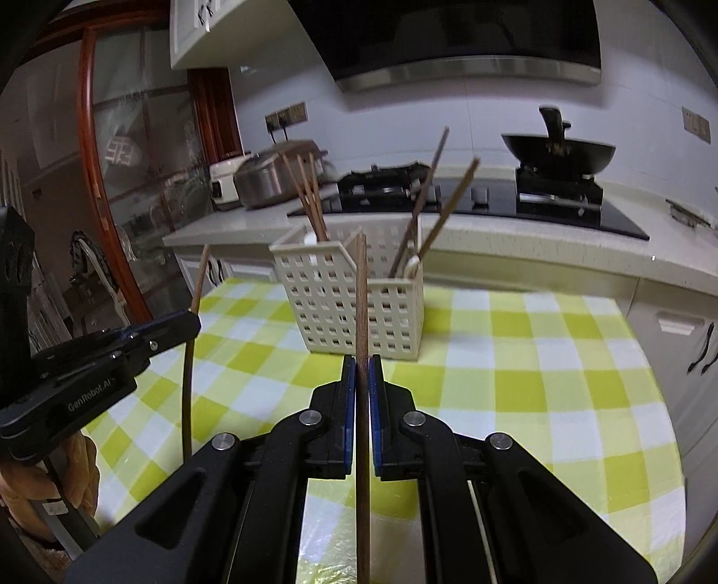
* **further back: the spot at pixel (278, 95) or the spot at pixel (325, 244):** the spot at pixel (278, 95)
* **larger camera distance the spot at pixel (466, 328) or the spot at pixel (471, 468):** the spot at pixel (466, 328)
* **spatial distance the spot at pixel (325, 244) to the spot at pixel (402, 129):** 0.859 m
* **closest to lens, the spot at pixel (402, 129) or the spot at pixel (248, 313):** the spot at pixel (248, 313)
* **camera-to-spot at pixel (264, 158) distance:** 0.798 m
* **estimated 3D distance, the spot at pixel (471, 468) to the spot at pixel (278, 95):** 1.427 m
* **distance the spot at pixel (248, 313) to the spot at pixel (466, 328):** 0.360 m
